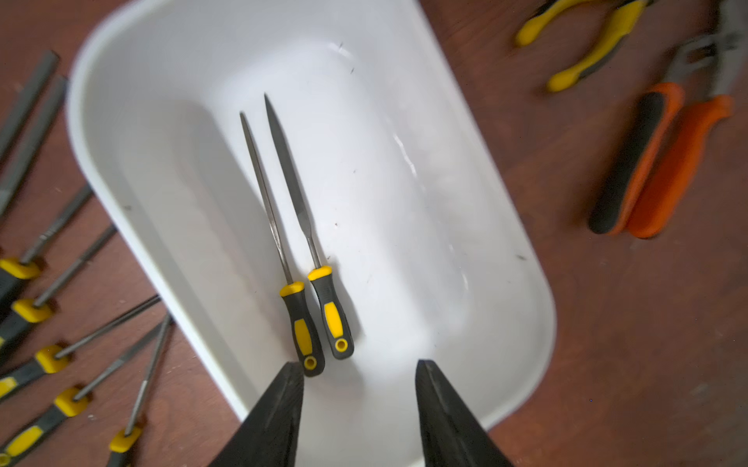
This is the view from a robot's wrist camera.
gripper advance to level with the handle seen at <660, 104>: 5.4 inches.
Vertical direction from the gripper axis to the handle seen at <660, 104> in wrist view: Up.
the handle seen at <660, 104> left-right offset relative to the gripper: 8.0 inches to the right.
